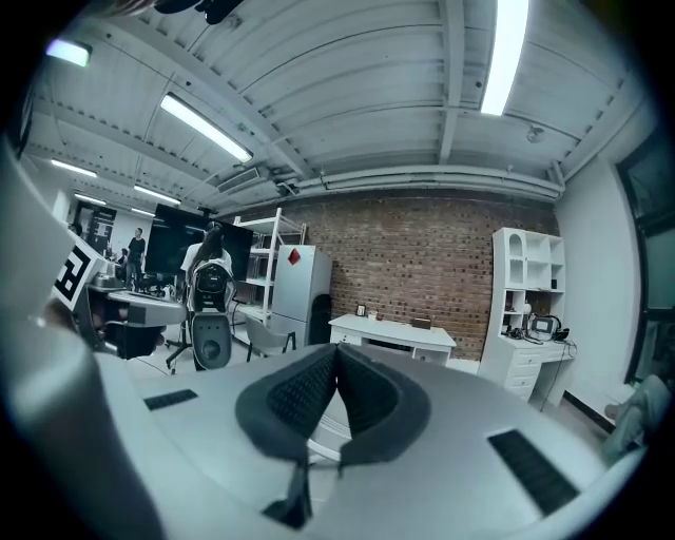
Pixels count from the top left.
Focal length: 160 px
[request] Estimate the true distance between the desk seen at <392, 336> and point <439, 169>. In m, please. Return JSON.
[reply] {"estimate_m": 1.80}
